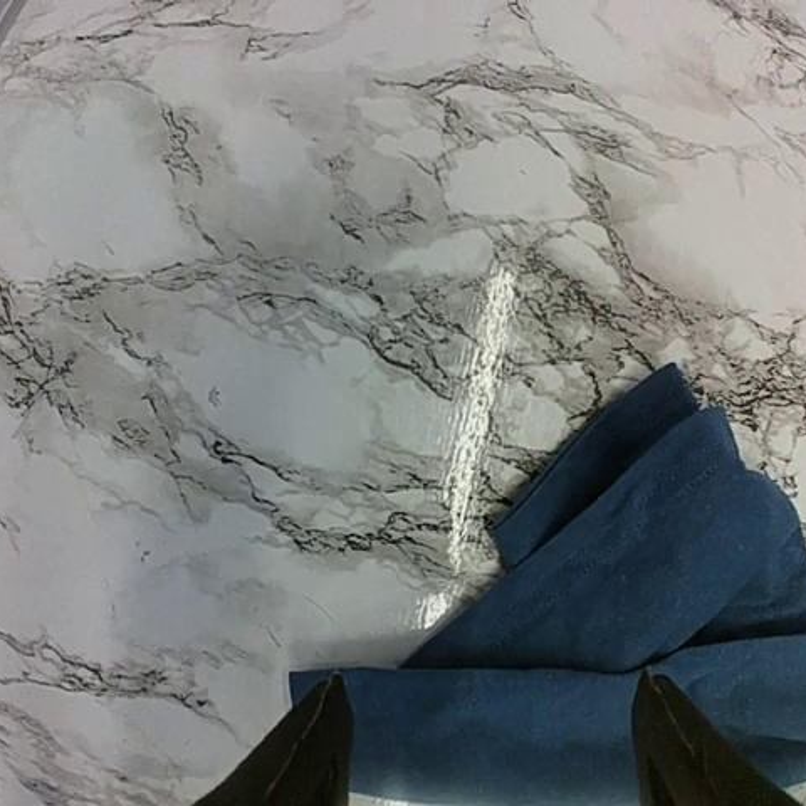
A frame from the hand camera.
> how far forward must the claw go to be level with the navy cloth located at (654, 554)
Around 9 cm
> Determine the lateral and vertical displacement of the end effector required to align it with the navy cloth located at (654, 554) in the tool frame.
6 cm right; 4 cm down
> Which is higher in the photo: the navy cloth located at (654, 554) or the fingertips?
The navy cloth located at (654, 554)
